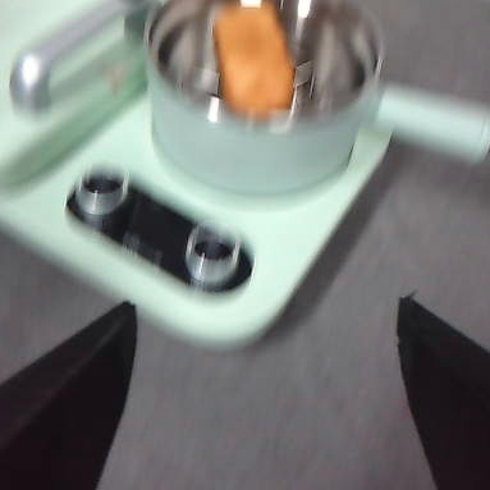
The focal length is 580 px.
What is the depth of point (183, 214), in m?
0.382
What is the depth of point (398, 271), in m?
0.439
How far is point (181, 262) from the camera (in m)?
0.358
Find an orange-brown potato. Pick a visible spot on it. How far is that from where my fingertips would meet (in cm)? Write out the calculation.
Where the fingertips would meet: pixel (270, 319), depth: about 12.3 cm
Orange-brown potato: pixel (257, 71), depth: about 36.7 cm
Forward = object depth - fingertip depth = 36.7 - 12.3 = 24.4 cm
Right of the fingertips: about -0.6 cm
Down from the fingertips: about -10.0 cm
Total distance = sqrt(forward^2 + right^2 + down^2) = sqrt(24.4^2 + (-0.6)^2 + (-10.0)^2) = 26.4 cm
